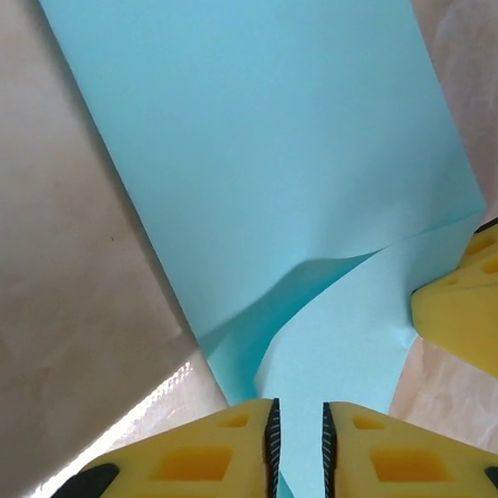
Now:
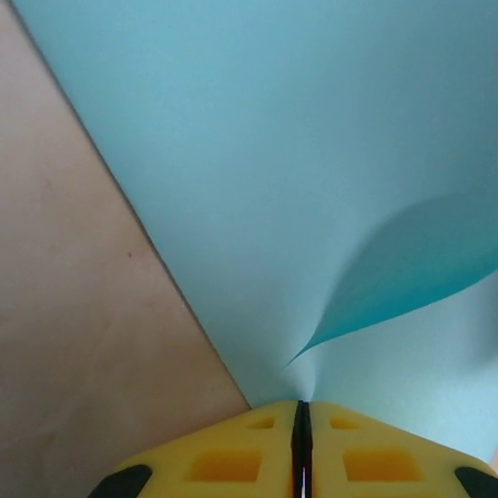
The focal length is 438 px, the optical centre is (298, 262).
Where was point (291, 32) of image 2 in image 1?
[238, 84]
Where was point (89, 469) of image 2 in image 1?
[75, 400]
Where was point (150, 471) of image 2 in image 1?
on the gripper
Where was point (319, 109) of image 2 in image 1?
[260, 139]
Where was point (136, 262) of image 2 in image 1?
[118, 244]
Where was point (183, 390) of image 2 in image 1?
[150, 347]
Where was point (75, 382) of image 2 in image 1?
[69, 330]
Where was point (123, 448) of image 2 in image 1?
[102, 387]
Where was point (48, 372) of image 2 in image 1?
[50, 320]
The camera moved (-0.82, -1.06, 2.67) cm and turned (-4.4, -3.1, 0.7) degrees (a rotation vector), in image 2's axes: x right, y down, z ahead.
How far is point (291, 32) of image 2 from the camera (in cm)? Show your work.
Match in image 1: (238, 84)
Lens distortion: small
With the camera's turn undone = (238, 84) rotated by (4.4, 3.1, -0.7) degrees = (258, 45)
Shift in x = 258 − 291 = -33 px
Pixels from centre = 258 − 298 = -40 px
Depth = (focal length × move right − pixels from centre × move ahead) / shift = (438 × (-0.82) − (-40) × 2.67) / (-33) = (-359.16 − (-106.8)) / (-33) = -252.36 / (-33) = 7.6 cm
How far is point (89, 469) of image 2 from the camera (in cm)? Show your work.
Match in image 1: (75, 400)
Lens distortion: small
With the camera's turn undone = (75, 400) rotated by (4.4, 3.1, -0.7) degrees = (110, 363)
Shift in y = 363 − 469 = -106 px
Pixels from centre = 363 − 262 = 101 px
Depth = (focal length × move down − pixels from centre × move ahead) / shift = (438 × (-1.06) − 101 × 2.67) / (-106) = (-464.28 − 269.67) / (-106) = -733.95 / (-106) = 6.9 cm
